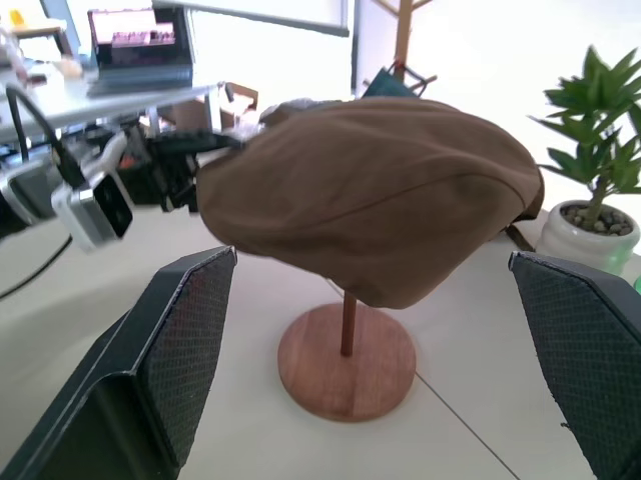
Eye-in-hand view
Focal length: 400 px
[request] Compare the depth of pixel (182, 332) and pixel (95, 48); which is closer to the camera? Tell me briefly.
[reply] Of the two, pixel (182, 332) and pixel (95, 48), the one nearest the camera is pixel (182, 332).
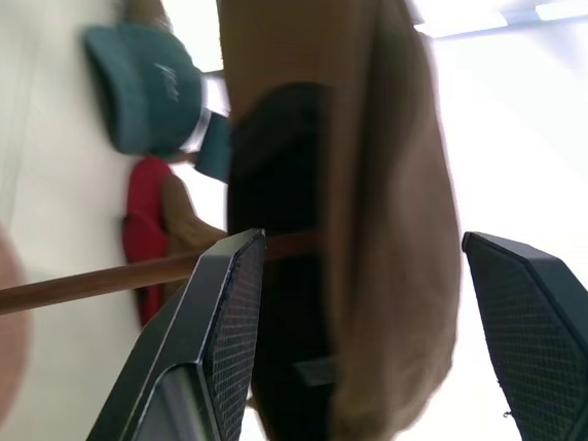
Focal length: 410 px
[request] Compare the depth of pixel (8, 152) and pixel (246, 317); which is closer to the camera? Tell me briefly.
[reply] Of the two, pixel (8, 152) and pixel (246, 317), the one nearest the camera is pixel (246, 317).
